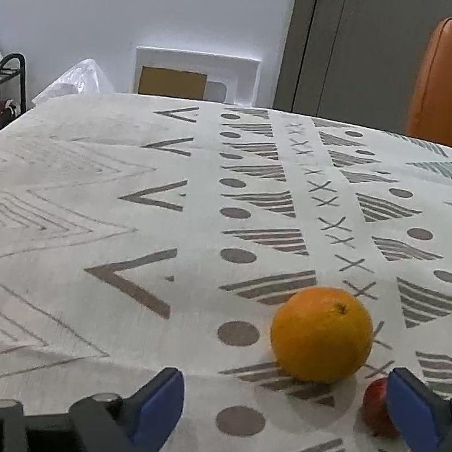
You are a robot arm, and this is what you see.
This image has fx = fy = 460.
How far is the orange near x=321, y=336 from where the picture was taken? Roughly 17.0 cm from the viewpoint.
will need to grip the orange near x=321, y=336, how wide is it 4.1 cm
